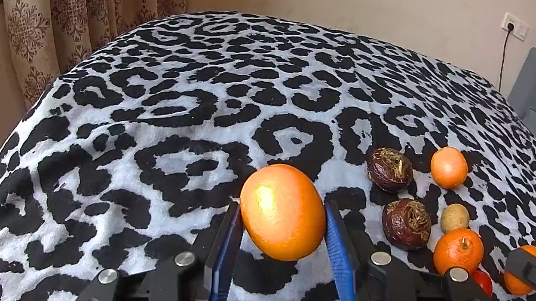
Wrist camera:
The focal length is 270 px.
1. Nudging the brown fruit near (405, 220) so it sits further from the image's vertical centre line means moving it which way, left or right?
(1) left
(2) right
(2) right
2. After a horizontal mirror of the image, is the orange fruit near (281, 207) found to the right or left of the brown fruit near (405, 220)?
(1) right
(2) left
(1) right
